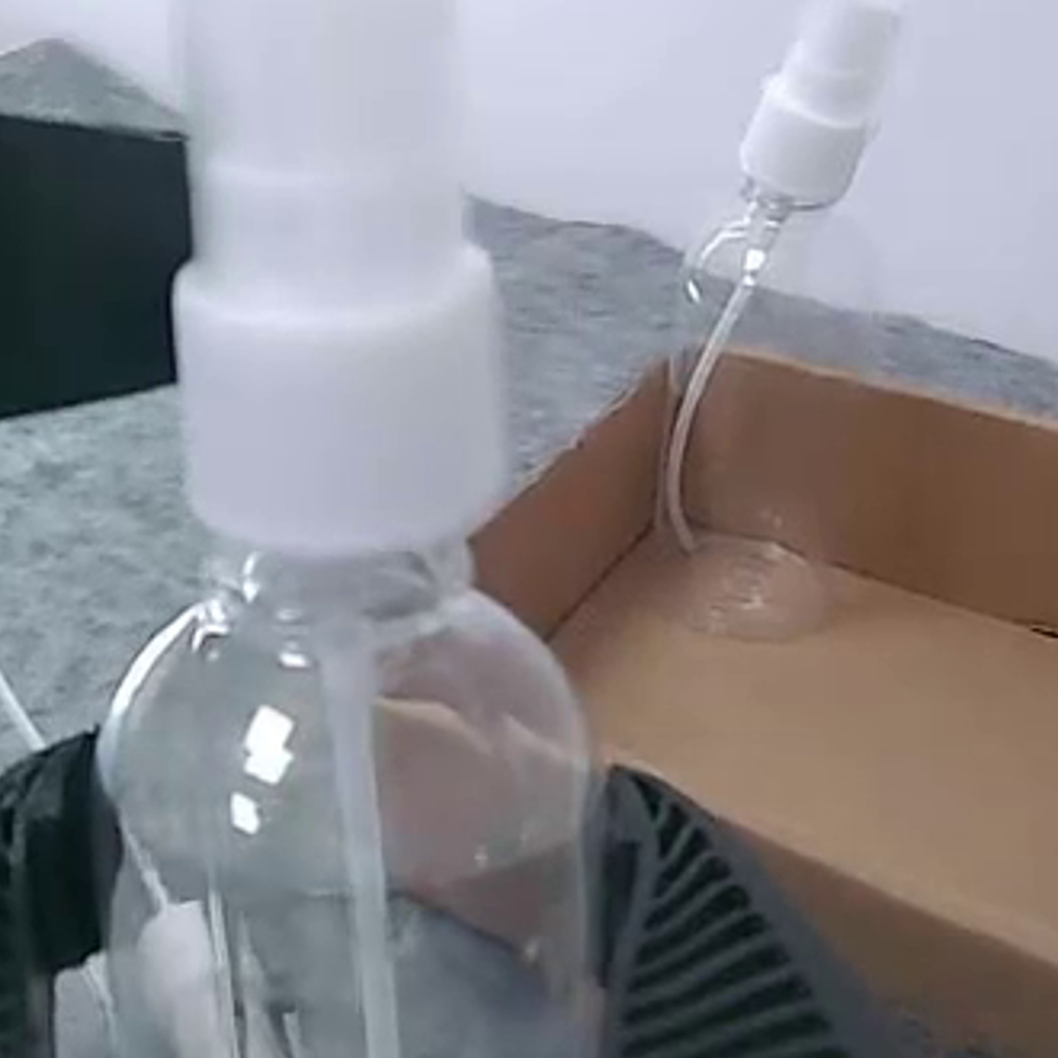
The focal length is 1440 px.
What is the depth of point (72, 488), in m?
0.406
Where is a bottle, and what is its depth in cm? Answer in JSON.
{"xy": [777, 277], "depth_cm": 32.5}
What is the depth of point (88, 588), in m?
0.370
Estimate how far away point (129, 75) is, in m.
0.763
